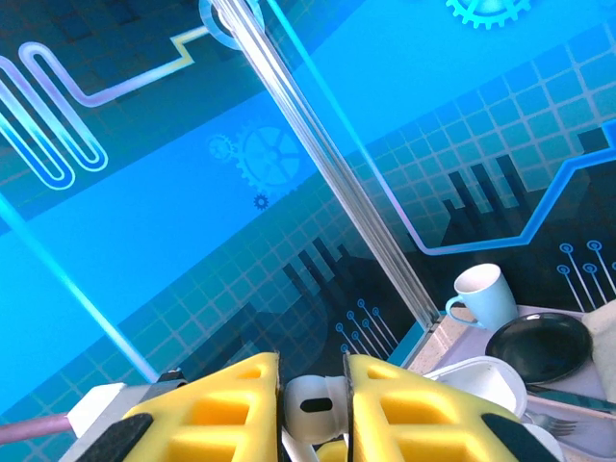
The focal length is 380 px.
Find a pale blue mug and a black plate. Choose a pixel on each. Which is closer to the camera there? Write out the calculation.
Pale blue mug: at (482, 288), depth ≈ 63.1 cm
Black plate: at (546, 346), depth ≈ 57.3 cm
Depths: 57.3 < 63.1
Closer: black plate
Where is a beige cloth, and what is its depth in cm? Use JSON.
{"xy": [600, 321], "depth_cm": 53.6}
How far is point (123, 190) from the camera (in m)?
0.590
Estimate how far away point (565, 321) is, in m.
0.581
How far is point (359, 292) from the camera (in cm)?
80.1
